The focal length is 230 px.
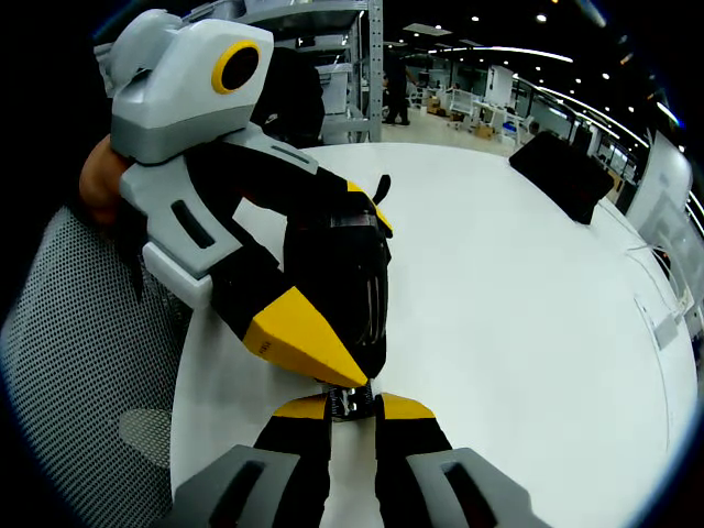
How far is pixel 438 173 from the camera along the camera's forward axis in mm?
299

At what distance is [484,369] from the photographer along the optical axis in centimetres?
13.1

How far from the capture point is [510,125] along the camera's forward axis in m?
2.720

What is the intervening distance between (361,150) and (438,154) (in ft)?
0.465

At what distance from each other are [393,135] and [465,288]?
3134 millimetres

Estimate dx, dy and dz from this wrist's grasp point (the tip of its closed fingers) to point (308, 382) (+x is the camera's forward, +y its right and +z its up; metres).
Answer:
(0.008, -0.032, -0.002)

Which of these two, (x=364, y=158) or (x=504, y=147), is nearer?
(x=364, y=158)

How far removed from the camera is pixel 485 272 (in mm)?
182

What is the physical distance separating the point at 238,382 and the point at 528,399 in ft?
0.652

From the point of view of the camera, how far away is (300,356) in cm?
8.9

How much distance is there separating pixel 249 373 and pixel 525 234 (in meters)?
0.304

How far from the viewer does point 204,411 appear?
11.4cm

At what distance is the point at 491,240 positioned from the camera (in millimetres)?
207

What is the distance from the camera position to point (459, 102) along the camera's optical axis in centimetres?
283.4

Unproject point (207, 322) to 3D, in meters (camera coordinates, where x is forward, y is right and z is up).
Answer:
(0.158, -0.116, -0.035)

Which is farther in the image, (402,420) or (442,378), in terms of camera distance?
(442,378)

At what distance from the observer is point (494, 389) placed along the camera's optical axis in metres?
0.121

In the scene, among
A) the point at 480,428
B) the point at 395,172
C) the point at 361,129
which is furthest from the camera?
the point at 361,129

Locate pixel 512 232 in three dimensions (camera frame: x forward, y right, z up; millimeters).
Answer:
(217, 180, 53)

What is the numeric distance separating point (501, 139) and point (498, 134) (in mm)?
87

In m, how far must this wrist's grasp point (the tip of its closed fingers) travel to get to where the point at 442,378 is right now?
0.052

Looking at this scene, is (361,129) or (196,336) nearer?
(196,336)

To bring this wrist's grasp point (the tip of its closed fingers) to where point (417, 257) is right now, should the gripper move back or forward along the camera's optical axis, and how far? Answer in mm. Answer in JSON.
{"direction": "forward", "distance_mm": 67}

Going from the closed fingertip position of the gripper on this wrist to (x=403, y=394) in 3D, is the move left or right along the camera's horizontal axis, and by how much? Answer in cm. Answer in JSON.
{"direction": "right", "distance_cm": 2.6}

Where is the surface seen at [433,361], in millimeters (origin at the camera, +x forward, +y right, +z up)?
(138, 52, -53)

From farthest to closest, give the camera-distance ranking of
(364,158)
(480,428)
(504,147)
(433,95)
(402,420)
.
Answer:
(433,95)
(504,147)
(364,158)
(480,428)
(402,420)

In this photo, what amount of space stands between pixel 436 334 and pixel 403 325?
0.079 ft
